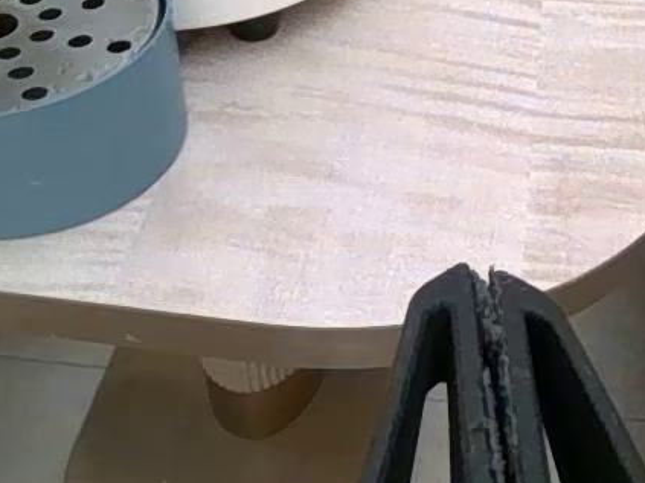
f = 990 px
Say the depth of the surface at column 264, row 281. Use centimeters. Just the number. 32.4
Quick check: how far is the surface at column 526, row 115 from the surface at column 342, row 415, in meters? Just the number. 0.823
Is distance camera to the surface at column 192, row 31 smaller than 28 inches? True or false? true
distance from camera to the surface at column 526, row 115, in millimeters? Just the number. 387
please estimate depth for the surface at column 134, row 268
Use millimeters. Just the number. 330
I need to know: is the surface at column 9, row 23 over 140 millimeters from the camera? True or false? true
